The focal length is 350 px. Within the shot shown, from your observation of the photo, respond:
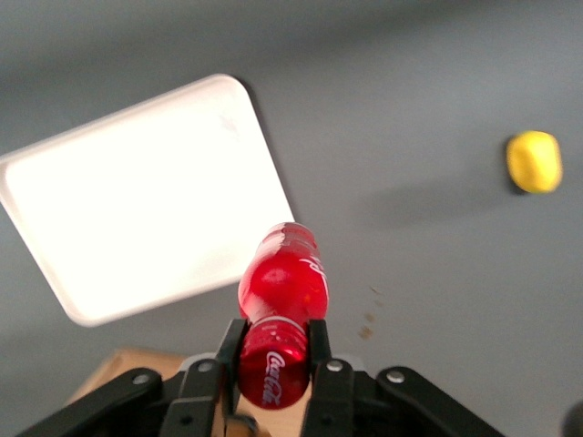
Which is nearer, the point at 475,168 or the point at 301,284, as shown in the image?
the point at 301,284

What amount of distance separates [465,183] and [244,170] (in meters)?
0.300

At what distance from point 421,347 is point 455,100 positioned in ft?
1.207

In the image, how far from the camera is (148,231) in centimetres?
49.5

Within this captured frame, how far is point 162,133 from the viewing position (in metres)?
0.457

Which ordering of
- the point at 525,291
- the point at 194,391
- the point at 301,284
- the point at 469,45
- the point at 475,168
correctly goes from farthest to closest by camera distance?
the point at 525,291, the point at 475,168, the point at 469,45, the point at 301,284, the point at 194,391

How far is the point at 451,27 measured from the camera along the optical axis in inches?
16.60

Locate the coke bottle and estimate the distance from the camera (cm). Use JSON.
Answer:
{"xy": [281, 305], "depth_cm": 15.8}

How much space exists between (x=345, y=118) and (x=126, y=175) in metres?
0.302

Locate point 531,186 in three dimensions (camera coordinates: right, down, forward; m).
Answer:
(0.300, -0.042, 0.443)

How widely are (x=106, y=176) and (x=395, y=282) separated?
43.4 cm

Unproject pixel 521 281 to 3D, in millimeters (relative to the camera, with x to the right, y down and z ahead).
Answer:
(334, 94, 516)

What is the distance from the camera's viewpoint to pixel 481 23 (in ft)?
1.379

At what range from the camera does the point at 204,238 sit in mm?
497

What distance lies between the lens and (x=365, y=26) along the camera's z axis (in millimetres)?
422

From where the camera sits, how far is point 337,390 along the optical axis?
95 mm

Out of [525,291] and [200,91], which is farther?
[525,291]

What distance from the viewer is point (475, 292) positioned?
1.710 feet
